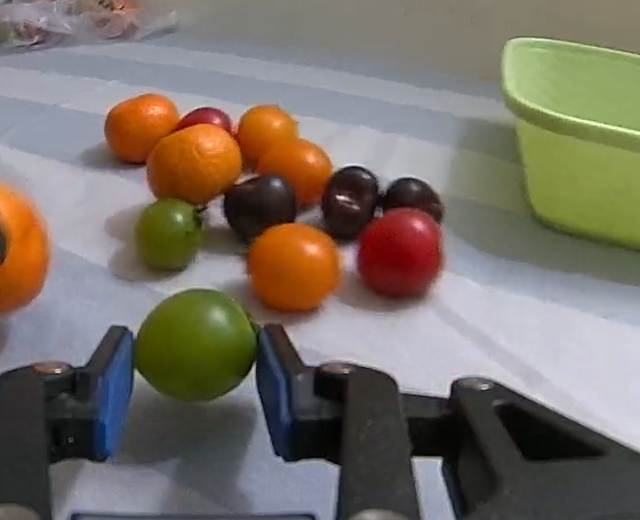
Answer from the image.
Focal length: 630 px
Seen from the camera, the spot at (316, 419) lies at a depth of 10 centimeters.
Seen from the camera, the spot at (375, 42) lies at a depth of 51 centimeters.
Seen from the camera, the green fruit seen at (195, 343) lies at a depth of 13 centimeters.
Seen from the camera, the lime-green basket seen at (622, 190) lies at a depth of 23 centimeters.
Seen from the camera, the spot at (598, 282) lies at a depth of 23 centimeters.
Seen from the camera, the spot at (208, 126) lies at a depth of 24 centimeters.
